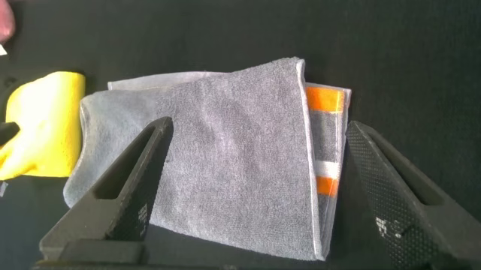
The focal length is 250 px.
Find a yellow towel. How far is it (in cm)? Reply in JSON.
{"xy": [39, 154], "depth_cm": 32.9}
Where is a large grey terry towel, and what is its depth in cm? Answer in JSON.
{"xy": [236, 199], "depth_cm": 25.2}
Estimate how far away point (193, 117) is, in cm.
28.4
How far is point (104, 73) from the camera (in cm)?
37.0
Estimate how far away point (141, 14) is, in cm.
35.6
